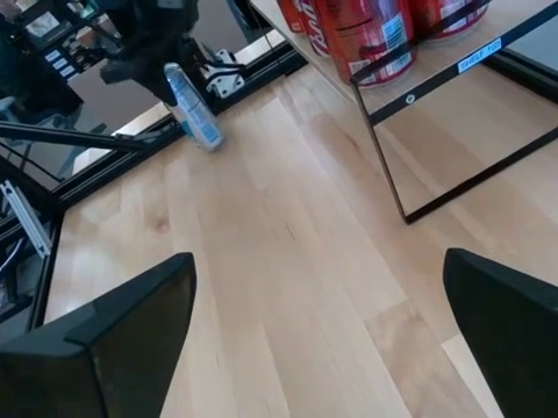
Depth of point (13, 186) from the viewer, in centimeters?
Around 67.3 cm.
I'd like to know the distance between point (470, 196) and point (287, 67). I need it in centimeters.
Around 43.6 cm.
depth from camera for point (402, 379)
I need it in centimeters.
Estimated at 30.4 cm.
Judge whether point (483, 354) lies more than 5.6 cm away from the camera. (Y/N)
Y
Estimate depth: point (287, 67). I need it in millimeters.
That's 690 mm.
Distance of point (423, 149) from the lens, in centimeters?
About 43.9 cm from the camera.
